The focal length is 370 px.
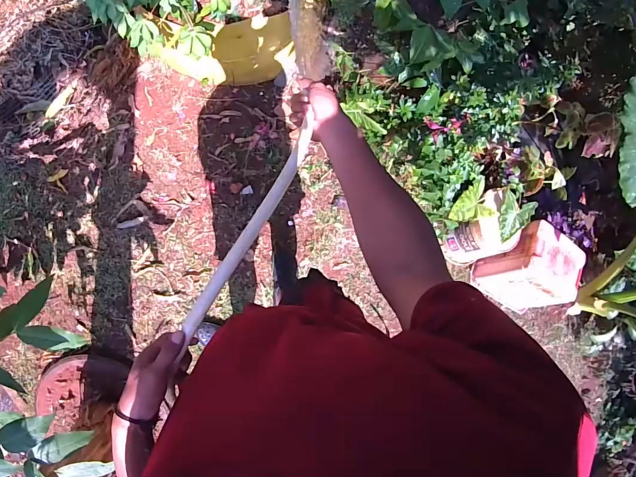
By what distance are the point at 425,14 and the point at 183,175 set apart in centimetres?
122.2

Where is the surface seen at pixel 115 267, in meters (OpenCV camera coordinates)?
(-0.858, 0.139, 1.394)

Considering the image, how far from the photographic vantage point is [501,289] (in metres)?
1.68

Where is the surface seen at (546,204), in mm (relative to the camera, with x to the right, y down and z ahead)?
(1175, -132, 1579)

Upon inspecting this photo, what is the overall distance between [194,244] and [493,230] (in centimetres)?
127.4

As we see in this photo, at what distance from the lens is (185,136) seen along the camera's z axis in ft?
4.97

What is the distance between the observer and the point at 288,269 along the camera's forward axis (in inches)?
59.11

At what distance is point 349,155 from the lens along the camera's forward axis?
1.658ft

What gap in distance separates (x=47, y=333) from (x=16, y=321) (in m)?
0.09

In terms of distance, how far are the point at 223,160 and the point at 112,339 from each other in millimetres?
947

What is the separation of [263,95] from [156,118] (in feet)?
1.70

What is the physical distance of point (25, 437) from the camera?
0.49 meters

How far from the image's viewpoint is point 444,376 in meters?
0.23

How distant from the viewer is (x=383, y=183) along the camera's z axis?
0.47 metres

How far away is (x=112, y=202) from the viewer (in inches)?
56.03

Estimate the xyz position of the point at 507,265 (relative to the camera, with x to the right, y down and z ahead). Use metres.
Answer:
(0.884, 0.137, 1.519)

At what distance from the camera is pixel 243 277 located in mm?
1518
